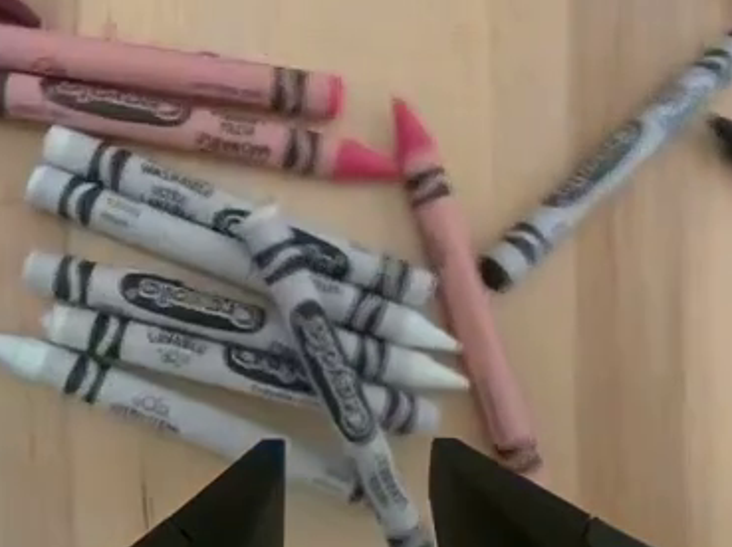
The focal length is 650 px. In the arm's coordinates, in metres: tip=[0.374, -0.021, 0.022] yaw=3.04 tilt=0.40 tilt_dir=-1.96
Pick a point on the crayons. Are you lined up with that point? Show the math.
Crayons: at (209, 306)
Spot straight below the gripper: (349, 446)
Offset right in the image ≈ -0.028 m
Offset up in the image ≈ 0.028 m
Image right, in the arm's axes = (cos(yaw), sin(yaw)) = (cos(3.04), sin(3.04)) = (-0.995, 0.101)
Image up, in the arm's axes = (-sin(yaw), cos(yaw)) = (-0.101, -0.995)
Move = offset right · image right + offset up · image up = -0.028 · (-0.995, 0.101) + 0.028 · (-0.101, -0.995) = (0.025, -0.031) m
Goal = tip + move = (0.374, -0.021) + (0.025, -0.031) = (0.399, -0.052) m
Length of the move = √(0.025² + (-0.031)²) = 0.040 m
Lined up (within 0.02 m)? 0.040 ≥ 0.02, so no
